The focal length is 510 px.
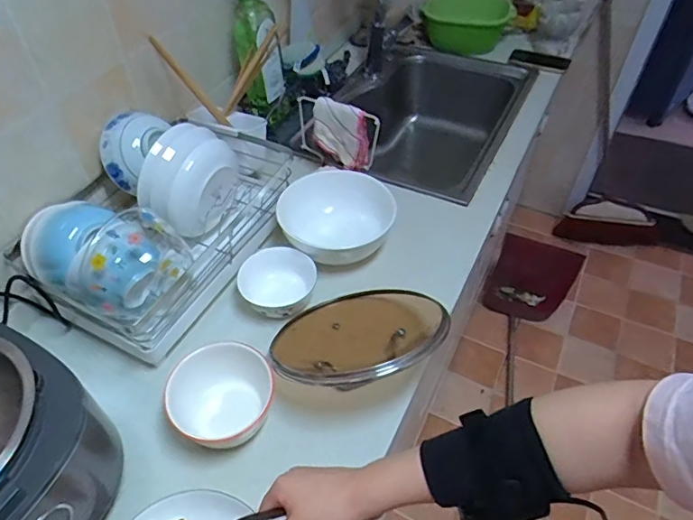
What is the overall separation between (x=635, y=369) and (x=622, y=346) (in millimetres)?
77

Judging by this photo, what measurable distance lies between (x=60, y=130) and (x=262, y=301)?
0.40 meters

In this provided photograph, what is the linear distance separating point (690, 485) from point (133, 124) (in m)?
0.82

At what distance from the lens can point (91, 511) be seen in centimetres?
55.5

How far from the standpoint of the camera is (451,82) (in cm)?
132.6

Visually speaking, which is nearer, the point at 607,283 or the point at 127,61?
the point at 127,61

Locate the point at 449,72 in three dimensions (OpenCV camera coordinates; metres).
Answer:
(0.256, -0.469, 1.304)

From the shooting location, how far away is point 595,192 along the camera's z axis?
1894 millimetres

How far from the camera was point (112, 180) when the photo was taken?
818mm

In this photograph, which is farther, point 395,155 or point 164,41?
point 395,155

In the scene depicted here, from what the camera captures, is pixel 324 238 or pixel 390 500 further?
pixel 324 238

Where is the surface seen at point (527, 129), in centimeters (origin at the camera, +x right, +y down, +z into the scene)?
(48.0, -34.8, 140.7)

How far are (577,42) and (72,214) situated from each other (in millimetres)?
1475

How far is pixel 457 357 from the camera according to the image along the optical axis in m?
1.57

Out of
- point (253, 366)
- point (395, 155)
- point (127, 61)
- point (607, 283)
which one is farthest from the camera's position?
point (607, 283)

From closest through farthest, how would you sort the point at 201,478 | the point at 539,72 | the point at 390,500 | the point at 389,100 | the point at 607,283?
1. the point at 390,500
2. the point at 201,478
3. the point at 539,72
4. the point at 389,100
5. the point at 607,283

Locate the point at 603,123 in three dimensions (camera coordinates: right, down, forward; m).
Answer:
(0.781, -0.418, 1.628)

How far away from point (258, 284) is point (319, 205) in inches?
7.37

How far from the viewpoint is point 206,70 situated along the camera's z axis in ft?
3.24

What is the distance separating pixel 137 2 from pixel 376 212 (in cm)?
51.8

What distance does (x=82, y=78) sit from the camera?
75.3cm

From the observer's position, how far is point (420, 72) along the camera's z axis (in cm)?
135.4

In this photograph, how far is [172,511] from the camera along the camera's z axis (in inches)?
22.46
